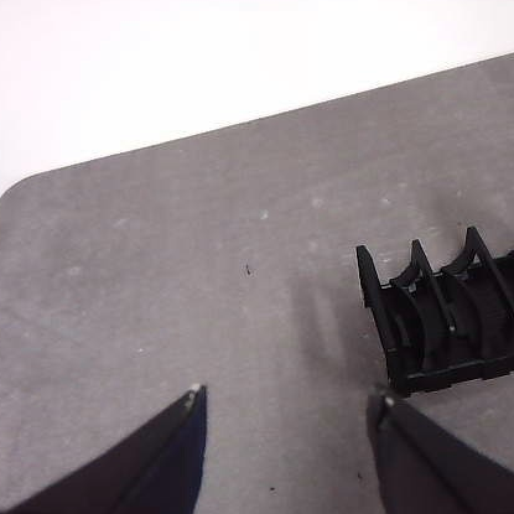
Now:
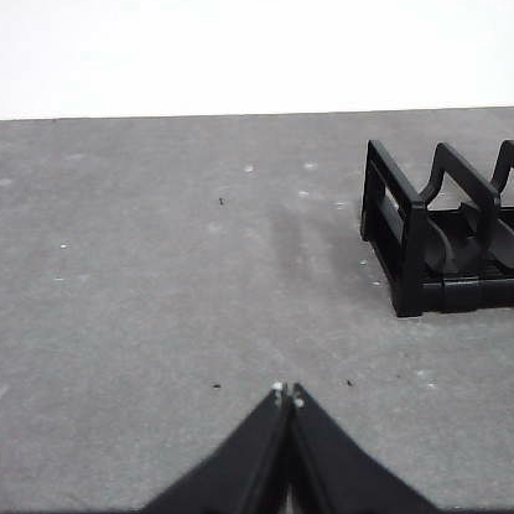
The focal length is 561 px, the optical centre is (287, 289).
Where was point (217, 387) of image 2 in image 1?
[273, 489]
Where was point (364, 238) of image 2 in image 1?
[366, 306]
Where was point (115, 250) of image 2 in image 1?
[179, 350]
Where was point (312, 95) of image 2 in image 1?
[310, 89]
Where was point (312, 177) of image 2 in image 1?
[320, 219]
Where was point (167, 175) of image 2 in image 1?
[199, 237]
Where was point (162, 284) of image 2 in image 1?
[220, 385]
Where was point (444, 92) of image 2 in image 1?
[438, 55]
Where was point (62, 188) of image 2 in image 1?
[121, 272]
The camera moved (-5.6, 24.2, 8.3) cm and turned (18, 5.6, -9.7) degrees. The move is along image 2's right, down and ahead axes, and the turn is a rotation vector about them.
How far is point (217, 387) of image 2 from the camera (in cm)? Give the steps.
Match in image 1: (273, 489)
Lens distortion: small
Without the rotation = (273, 489) rotated by (-18, -5.6, 9.7) degrees = (152, 713)
Disparity in y = 713 - 387 = 326 px
Pixels from centre = 713 - 289 = 424 px
Depth = (focal length · move down - pixels from centre · move ahead) / disparity = (561 · 24.2 - 424 · 8.3) / 326 = (13576.2 - 3519.2) / 326 = 10057 / 326 = 30.8 cm
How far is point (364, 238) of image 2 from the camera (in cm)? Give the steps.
Match in image 1: (366, 306)
Lens distortion: small
Without the rotation = (366, 306) rotated by (-18, -5.6, 9.7) degrees = (294, 498)
Disparity in y = 498 - 238 = 260 px
Pixels from centre = 498 - 289 = 209 px
Depth = (focal length · move down - pixels from centre · move ahead) / disparity = (561 · 24.2 - 209 · 8.3) / 260 = (13576.2 - 1734.7) / 260 = 11841.5 / 260 = 45.5 cm
